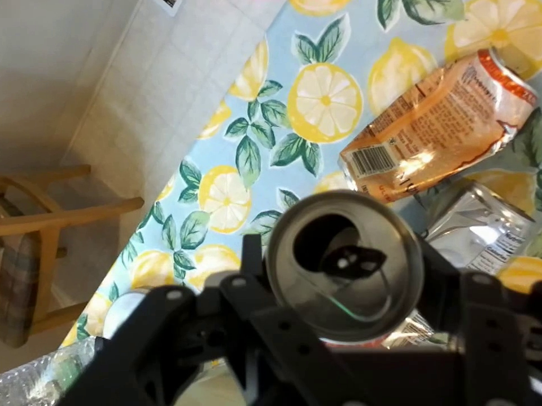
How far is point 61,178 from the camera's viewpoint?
60.54 inches

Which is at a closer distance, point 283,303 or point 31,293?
point 283,303

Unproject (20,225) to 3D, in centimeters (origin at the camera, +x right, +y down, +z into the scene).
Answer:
(-69.5, 6.2, 112.9)

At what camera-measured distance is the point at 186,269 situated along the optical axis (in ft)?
1.650

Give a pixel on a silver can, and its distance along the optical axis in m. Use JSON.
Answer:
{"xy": [481, 228], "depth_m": 0.303}

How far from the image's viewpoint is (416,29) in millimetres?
355

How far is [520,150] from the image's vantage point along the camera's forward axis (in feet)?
1.075

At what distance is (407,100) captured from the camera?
1.141 feet

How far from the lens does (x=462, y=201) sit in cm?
30.9

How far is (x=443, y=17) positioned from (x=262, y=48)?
0.168 meters

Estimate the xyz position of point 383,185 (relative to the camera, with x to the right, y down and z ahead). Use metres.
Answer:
(0.089, -0.014, 0.332)

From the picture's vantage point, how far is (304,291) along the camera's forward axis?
13.5 cm

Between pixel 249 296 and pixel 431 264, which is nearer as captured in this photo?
pixel 249 296

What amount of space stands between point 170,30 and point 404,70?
120.1 centimetres

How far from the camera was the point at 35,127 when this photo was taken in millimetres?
1486

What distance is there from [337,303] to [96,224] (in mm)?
1678

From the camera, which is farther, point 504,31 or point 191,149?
point 191,149

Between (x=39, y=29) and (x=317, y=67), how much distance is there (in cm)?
120.4
